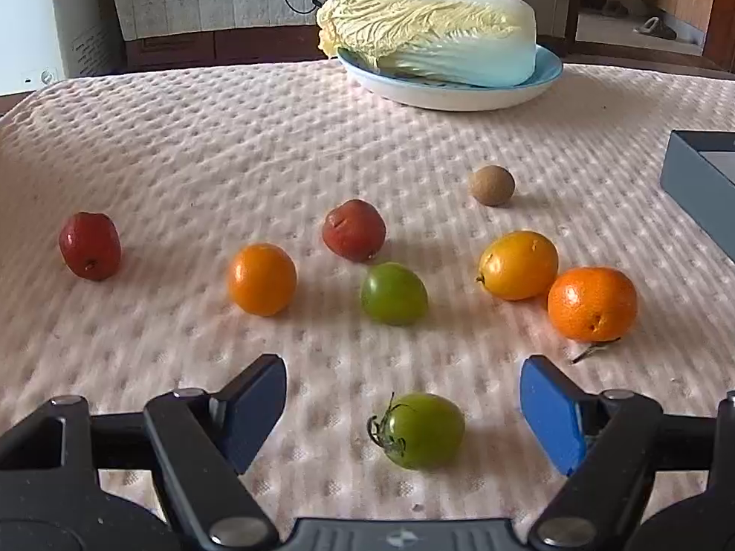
| proximity winner the quilted pink tablecloth at <182, 158> vs the mandarin at <593, 303> | the mandarin |
| proximity winner the yellow-orange fruit at <518, 264> vs the green tomato at <421, 430> | the green tomato |
| true distance the green tomato at <421, 430> to the quilted pink tablecloth at <182, 158> | 27.8 cm |
| the yellow-orange fruit at <518, 264> - width | 3.8 cm |
